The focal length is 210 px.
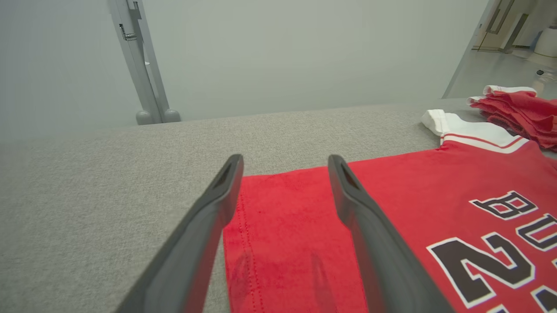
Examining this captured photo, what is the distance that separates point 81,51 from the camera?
42.6 cm

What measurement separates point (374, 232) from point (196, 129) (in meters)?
0.262

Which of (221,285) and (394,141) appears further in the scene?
(394,141)

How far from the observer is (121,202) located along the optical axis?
175mm

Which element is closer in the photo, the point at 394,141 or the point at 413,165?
the point at 413,165

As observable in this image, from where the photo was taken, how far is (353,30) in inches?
21.54

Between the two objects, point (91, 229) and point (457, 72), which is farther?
point (457, 72)

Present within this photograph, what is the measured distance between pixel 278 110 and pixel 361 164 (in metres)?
0.445

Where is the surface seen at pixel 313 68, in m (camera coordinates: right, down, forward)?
(0.100, -0.224, 0.586)

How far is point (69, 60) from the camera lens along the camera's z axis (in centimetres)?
42.9

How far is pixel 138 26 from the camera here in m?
0.440

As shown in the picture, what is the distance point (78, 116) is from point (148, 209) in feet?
1.682

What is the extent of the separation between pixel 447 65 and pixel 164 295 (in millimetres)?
901

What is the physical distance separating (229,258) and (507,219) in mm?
233

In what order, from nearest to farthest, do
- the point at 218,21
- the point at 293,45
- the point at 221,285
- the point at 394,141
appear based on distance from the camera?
the point at 221,285
the point at 394,141
the point at 218,21
the point at 293,45

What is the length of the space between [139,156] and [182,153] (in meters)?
0.045

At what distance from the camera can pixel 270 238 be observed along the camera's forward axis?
0.491 ft

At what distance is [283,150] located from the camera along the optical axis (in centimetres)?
24.3

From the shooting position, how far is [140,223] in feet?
0.525

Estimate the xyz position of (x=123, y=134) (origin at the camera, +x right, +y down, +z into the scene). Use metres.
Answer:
(-0.201, -0.019, 0.272)

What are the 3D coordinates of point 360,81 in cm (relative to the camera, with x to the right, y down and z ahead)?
(25.3, -20.4, 64.0)

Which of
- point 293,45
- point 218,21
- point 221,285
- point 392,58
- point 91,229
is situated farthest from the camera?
point 392,58

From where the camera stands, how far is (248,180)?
0.192 m
